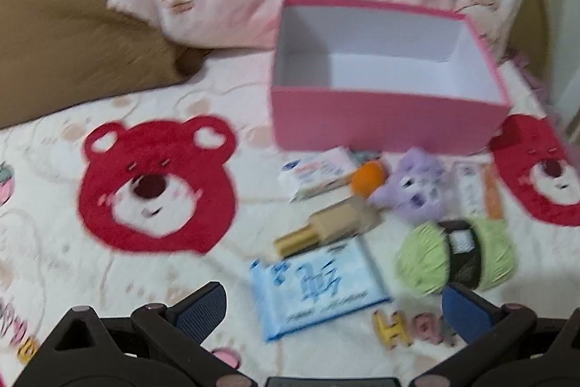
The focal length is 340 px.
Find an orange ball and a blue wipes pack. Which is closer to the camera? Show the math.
Orange ball: at (367, 179), depth ≈ 38.8 cm
Blue wipes pack: at (318, 289), depth ≈ 34.3 cm
Depths: 34.3 < 38.8
Answer: blue wipes pack
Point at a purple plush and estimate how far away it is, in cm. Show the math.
Pixel: (415, 192)
Endpoints: (391, 173), (446, 204)
Size in pixels = √((446 - 391)² + (204 - 173)²) = 63 px
True size ≈ 7.7 cm
Distance from the camera = focal length · true size / size in pixels = 340 · 7.7 / 63 = 41.6 cm
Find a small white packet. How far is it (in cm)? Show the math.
Pixel: (318, 171)
Endpoints: (282, 185), (355, 160)
Size in pixels = √((355 - 282)² + (185 - 160)²) = 77 px
True size ≈ 9.5 cm
Distance from the camera = focal length · true size / size in pixels = 340 · 9.5 / 77 = 41.9 cm
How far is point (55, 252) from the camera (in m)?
0.320
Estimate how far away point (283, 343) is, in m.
0.324
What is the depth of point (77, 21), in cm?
33.0
